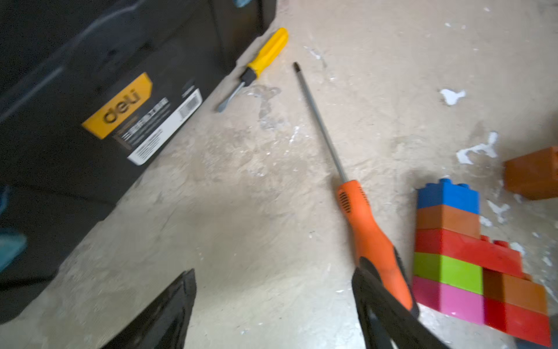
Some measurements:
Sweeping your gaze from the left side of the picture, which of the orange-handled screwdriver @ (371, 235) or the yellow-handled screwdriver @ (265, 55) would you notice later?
the orange-handled screwdriver

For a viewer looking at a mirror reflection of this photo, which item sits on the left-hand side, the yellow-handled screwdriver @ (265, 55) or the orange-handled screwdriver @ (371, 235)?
the orange-handled screwdriver

